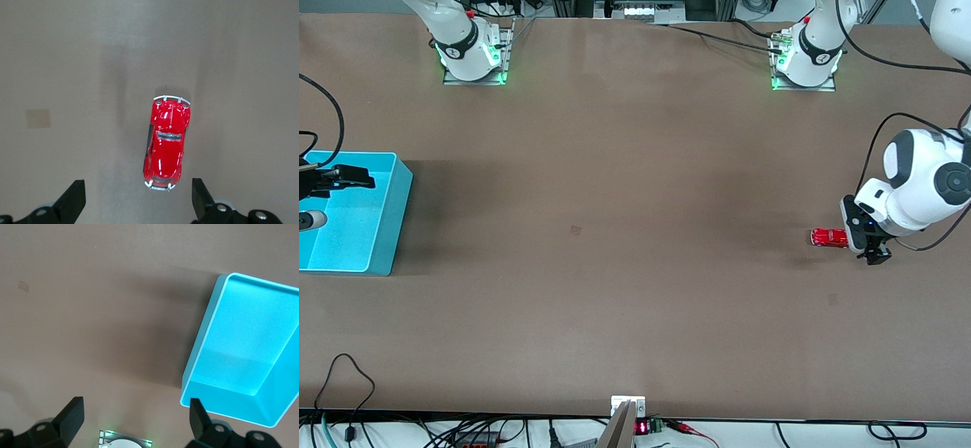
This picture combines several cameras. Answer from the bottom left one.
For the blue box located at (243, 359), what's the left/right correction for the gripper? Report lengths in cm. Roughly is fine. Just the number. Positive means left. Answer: -26
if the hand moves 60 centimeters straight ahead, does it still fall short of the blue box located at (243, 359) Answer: no
